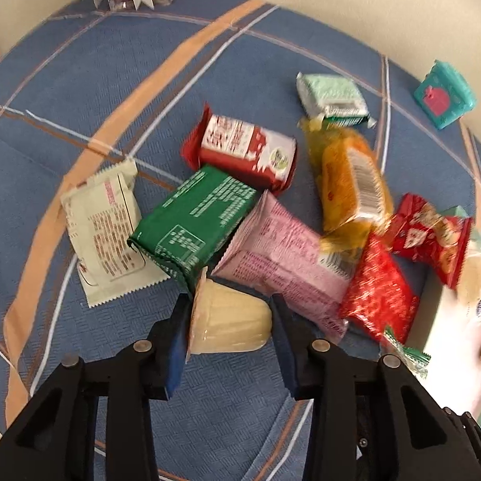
1. To make the dark red biscuit packet seen at (380, 299)'s bounding box enclose the pink packet seen at (272, 254) as well, do you extend it on the right or left side?
left
2. If the dark red biscuit packet seen at (380, 299) gets towed away from the middle of the image, which side goes first, right or left?
right
3. If a scanner read the photo column by column starting from the left, which would it reach first: the green packet seen at (184, 231) or the pink packet seen at (272, 254)?
the green packet
